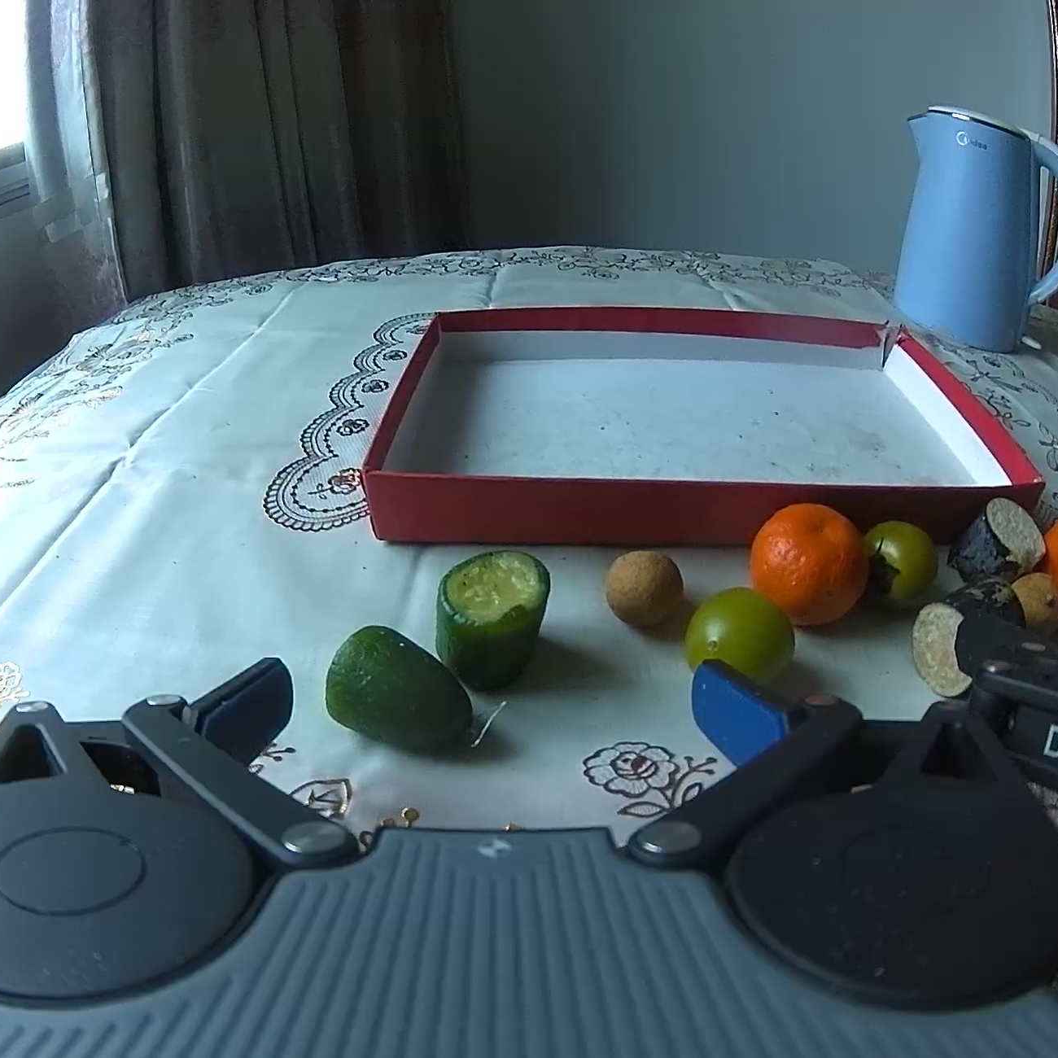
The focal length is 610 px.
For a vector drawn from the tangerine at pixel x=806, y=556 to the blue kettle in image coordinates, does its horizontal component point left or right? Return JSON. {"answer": "right"}
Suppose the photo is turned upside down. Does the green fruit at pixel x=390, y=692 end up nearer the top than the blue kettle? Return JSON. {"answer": "yes"}
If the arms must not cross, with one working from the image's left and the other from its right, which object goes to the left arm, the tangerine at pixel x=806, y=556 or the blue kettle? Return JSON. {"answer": "the tangerine"}
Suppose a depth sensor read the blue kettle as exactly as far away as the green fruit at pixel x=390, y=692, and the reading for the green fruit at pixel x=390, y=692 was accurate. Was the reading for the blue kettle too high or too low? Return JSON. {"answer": "too low"}
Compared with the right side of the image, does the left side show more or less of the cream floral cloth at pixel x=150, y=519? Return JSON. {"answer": "more"}
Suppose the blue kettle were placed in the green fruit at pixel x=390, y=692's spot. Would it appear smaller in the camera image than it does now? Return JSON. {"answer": "no"}
